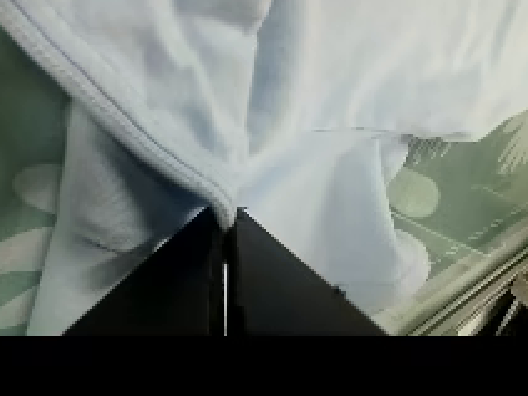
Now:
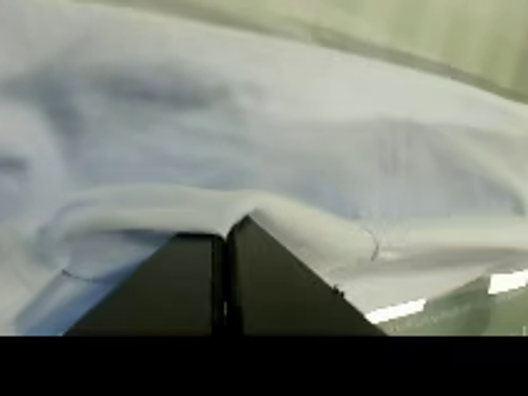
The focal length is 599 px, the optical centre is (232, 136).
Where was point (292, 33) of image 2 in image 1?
out of view
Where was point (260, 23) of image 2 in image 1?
out of view
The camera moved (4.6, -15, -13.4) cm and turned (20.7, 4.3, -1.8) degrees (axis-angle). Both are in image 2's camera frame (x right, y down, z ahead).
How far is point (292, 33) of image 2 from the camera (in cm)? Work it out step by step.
In image 1: out of view, so can't triangulate
Estimated depth ≈ 31.4 cm
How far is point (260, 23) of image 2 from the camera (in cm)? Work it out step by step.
In image 1: out of view, so can't triangulate
Estimated depth ≈ 29.6 cm
